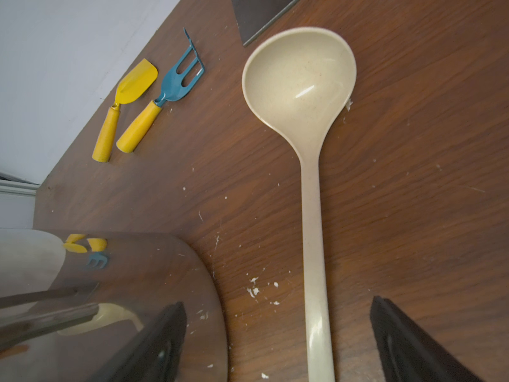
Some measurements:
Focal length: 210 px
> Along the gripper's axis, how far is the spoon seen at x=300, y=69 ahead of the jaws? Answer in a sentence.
Along where the gripper points, the separation between its tips and the spoon seen at x=300, y=69 is 5.9 in.
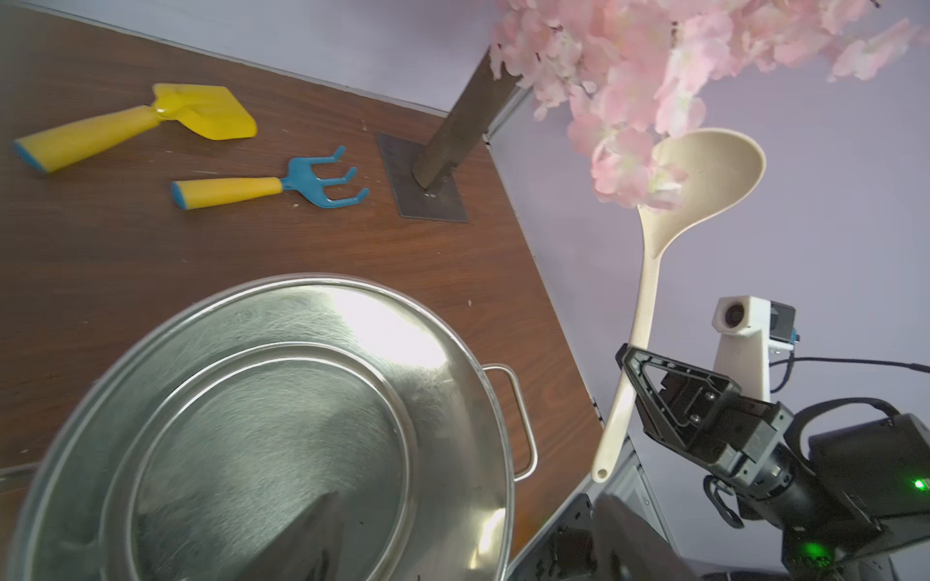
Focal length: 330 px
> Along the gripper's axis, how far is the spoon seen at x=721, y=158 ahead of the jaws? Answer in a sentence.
Along where the gripper points, the separation between its tips and the spoon seen at x=721, y=158 is 8.9 in.
